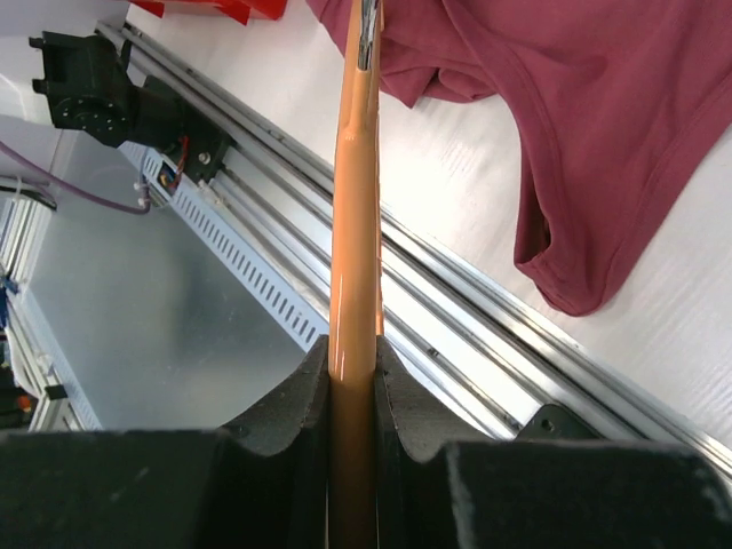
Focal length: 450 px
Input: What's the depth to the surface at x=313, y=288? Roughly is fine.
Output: About 17 in.
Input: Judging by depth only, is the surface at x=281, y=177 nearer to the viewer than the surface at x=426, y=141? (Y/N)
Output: N.
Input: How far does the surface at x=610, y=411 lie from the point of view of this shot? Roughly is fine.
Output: About 11 in.
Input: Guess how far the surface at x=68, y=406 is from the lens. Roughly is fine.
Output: About 28 in.
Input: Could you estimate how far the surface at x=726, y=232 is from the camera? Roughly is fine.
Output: About 10 in.
